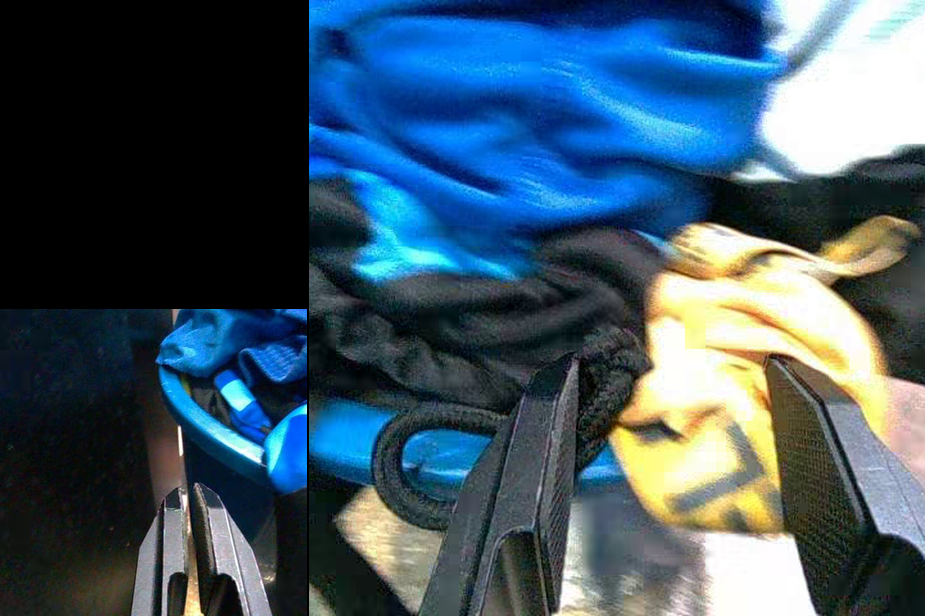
What depth does the camera see the yellow cloth at column 752, row 360 at?
4.9 inches
What depth does the camera see the surface at column 335, row 137 at?
5.8 inches
What depth does the camera see the surface at column 585, row 124 at?
5.2 inches
What depth does the camera see the surface at column 340, row 186 at?
5.7 inches
What depth does the camera see the surface at column 845, row 418 at?
3.3 inches
What depth does the camera see the surface at column 680, row 307 at?
5.5 inches
quick q: the surface at column 501, row 264 under 2.6 inches from the cam? (yes/no)
no
